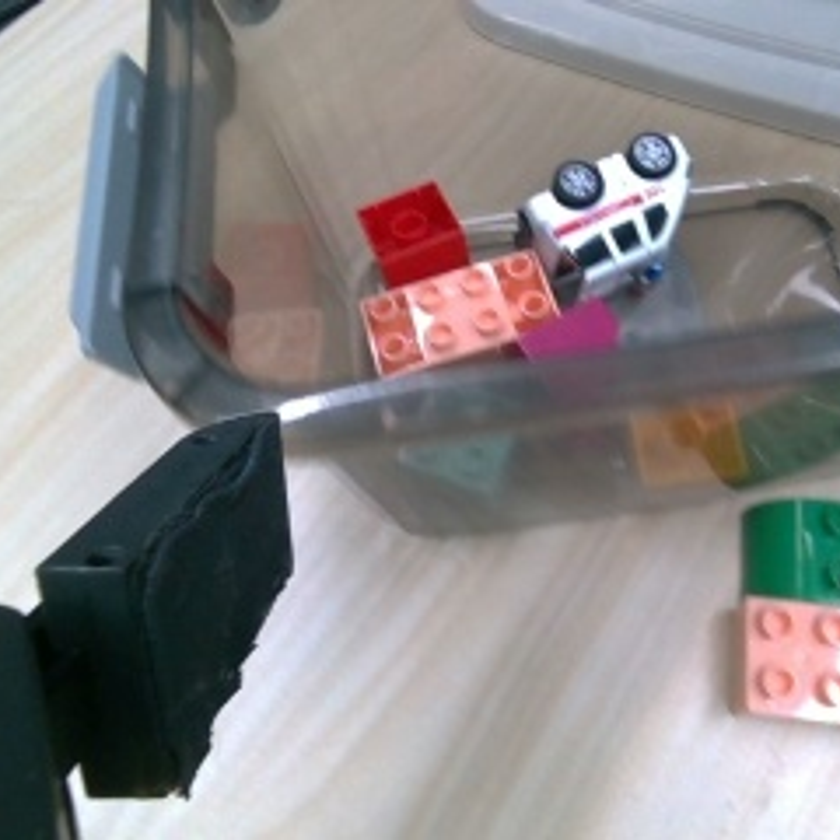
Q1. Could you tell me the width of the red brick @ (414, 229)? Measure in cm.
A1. 3.2 centimeters.

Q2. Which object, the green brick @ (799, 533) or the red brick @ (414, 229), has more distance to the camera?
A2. The red brick.

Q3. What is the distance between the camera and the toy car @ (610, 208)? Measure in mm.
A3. 252 millimeters.

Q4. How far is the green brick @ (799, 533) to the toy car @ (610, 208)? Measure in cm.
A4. 12.0 centimeters.

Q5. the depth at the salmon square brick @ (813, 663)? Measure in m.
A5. 0.211 meters.

